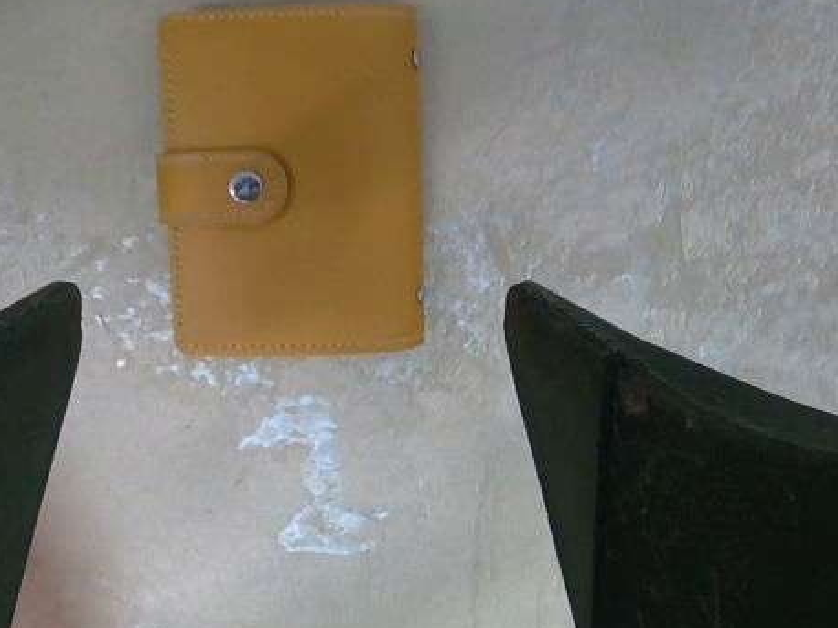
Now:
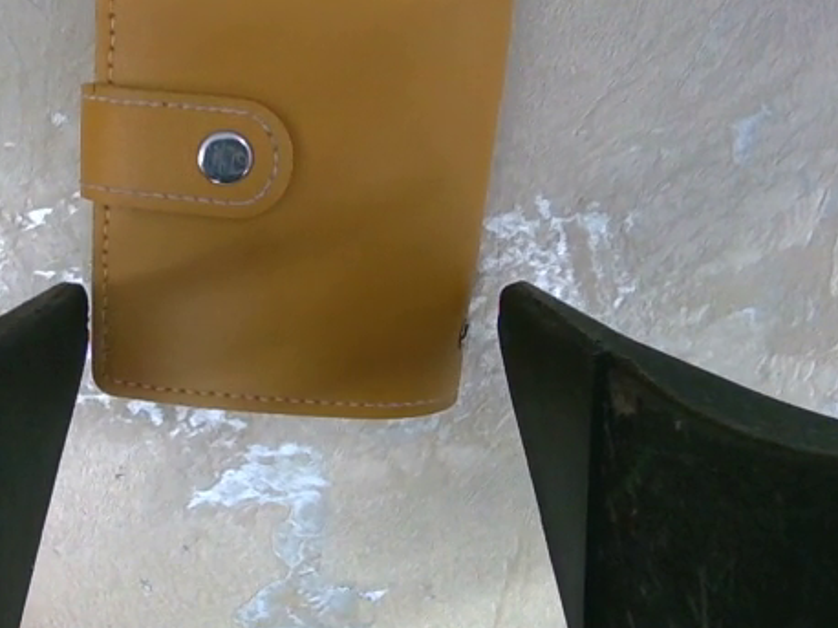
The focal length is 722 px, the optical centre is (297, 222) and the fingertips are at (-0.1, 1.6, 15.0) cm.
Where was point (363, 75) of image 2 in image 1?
[326, 128]
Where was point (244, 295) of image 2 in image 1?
[265, 276]
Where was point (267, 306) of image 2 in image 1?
[280, 282]
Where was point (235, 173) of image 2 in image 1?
[253, 195]
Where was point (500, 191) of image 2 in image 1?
[433, 203]
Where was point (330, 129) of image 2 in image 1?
[309, 163]
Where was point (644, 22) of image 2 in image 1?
[515, 84]
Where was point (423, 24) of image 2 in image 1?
[360, 94]
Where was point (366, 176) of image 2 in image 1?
[336, 191]
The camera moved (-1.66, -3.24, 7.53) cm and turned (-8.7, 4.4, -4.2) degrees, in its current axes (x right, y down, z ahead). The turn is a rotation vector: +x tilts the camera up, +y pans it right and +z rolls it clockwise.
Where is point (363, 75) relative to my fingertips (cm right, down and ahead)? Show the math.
In image 1: (326, 128)
Lens distortion: small
Corrected for the turn = (326, 128) rotated by (8.7, -4.4, 4.2) degrees = (282, 14)
Shift in x = 282 - 363 = -81 px
Pixels from centre = 282 - 297 = -15 px
Depth = (focal length * move right - pixels from centre * move ahead) / shift = (722 * (-1.66) - (-15) * 7.53) / (-81) = (-1198.52 - (-112.95)) / (-81) = -1085.57 / (-81) = 13.4 cm
Right of the camera = (x - centre x) * depth / focal length = (363 - 297) * 13.4 / 722 = 1.2 cm
Down from the camera = (y - centre y) * depth / focal length = (75 - 222) * 13.4 / 722 = -2.7 cm
Offset = (right, down, depth) - fingertips = (1.2, -2.7, 13.4) - (-0.1, 1.6, 15.0) = (1.3, -4.3, -1.6) cm
Between the fingers? no
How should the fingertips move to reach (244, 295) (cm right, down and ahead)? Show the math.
In image 1: (265, 276)
Lens distortion: small
Corrected for the turn = (265, 276) rotated by (8.7, -4.4, 4.2) degrees = (209, 162)
Shift in y = 162 - 295 = -133 px
Pixels from centre = 162 - 222 = -60 px
Depth = (focal length * move down - pixels from centre * move ahead) / shift = (722 * (-3.24) - (-60) * 7.53) / (-133) = (-2339.28 - (-451.8)) / (-133) = -1887.48 / (-133) = 14.2 cm
Right of the camera = (x - centre x) * depth / focal length = (244 - 297) * 14.2 / 722 = -1.0 cm
Down from the camera = (y - centre y) * depth / focal length = (295 - 222) * 14.2 / 722 = 1.4 cm
Offset = (right, down, depth) - fingertips = (-1.0, 1.4, 14.2) - (-0.1, 1.6, 15.0) = (-0.9, -0.2, -0.8) cm
Between the fingers? yes
